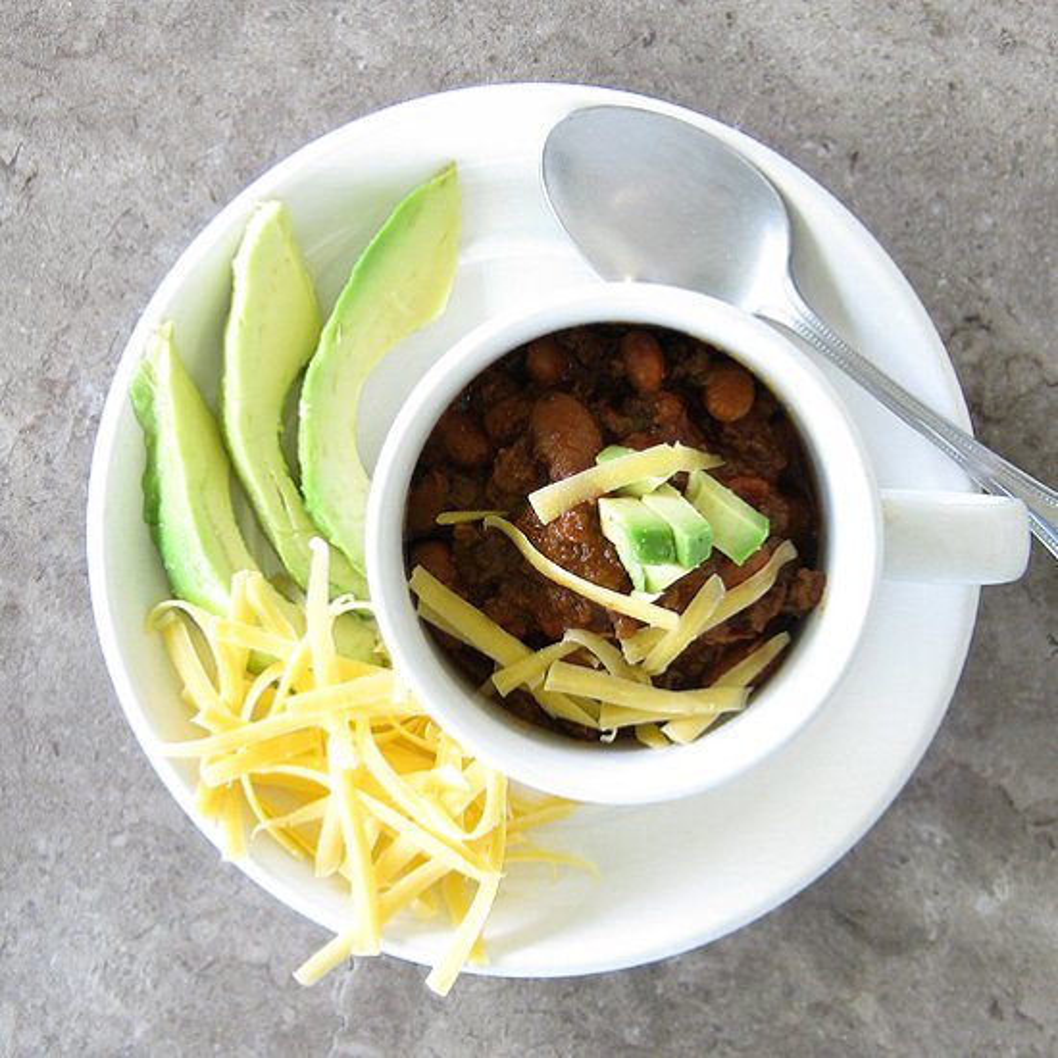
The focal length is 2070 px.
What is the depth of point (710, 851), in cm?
48.3
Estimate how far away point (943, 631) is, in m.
0.472
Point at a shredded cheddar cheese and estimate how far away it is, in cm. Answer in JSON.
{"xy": [343, 770], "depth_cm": 46.7}
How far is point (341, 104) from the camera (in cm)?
54.2
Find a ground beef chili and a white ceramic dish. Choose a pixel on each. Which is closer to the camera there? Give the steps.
Ground beef chili: at (564, 441), depth ≈ 43.1 cm
White ceramic dish: at (497, 270), depth ≈ 47.6 cm
Comparison: 43.1 < 47.6
Closer: ground beef chili
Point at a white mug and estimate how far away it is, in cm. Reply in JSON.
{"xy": [822, 635], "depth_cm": 42.7}
